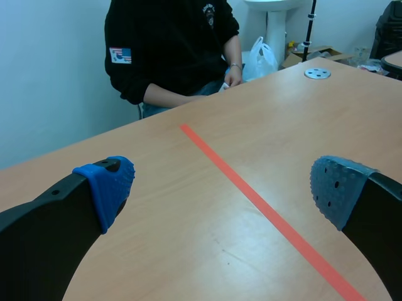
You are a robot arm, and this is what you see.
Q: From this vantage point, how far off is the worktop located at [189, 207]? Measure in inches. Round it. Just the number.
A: 16
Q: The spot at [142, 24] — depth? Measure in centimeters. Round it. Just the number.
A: 79
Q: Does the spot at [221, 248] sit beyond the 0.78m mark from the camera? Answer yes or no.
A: No
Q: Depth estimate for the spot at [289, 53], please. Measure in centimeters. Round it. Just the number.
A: 242
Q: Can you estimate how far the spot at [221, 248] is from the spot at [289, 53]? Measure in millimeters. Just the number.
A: 2507
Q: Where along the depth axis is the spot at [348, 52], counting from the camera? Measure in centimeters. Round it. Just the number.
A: 250
